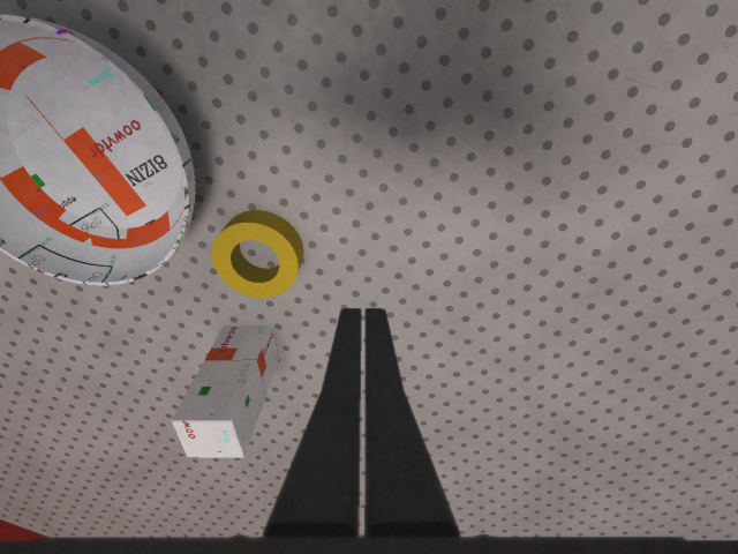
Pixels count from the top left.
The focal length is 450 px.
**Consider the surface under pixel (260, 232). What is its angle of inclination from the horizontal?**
About 0°

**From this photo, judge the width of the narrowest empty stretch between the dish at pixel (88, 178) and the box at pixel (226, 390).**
About 0.073 meters

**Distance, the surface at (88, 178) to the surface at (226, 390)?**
About 0.161 meters

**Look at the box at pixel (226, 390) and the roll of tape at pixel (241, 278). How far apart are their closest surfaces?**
About 0.038 meters

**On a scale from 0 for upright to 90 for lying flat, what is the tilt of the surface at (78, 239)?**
About 35°

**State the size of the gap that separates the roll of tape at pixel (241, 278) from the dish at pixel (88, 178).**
About 0.018 meters

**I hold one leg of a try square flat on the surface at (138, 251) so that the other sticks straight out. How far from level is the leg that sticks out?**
About 30°

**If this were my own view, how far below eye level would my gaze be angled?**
About 58°

